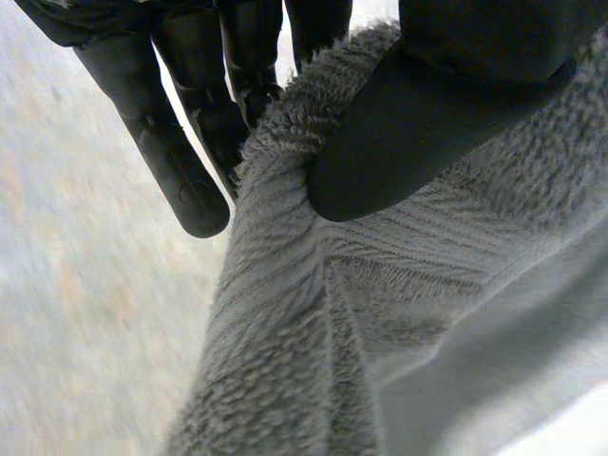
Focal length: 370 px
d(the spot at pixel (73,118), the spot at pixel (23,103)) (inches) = 2.6
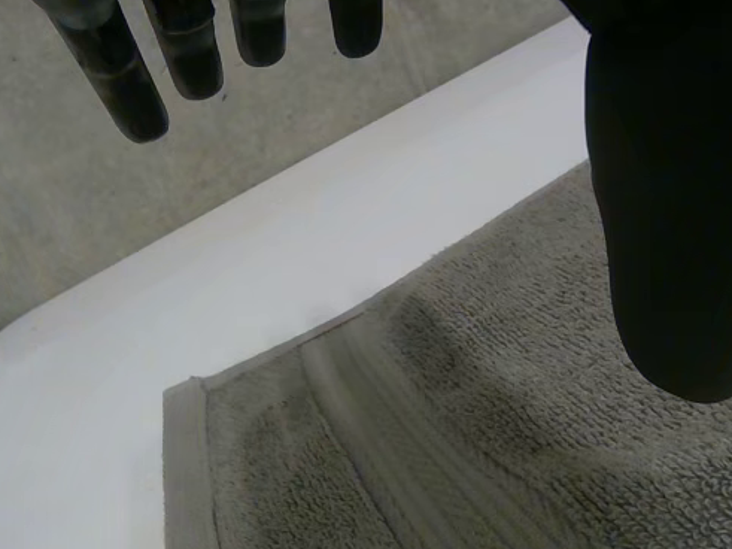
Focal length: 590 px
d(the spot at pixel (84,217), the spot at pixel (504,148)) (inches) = 18.1
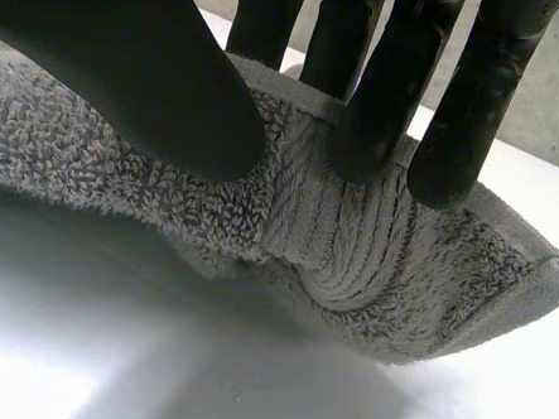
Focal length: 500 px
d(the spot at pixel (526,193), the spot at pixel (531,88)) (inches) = 6.1
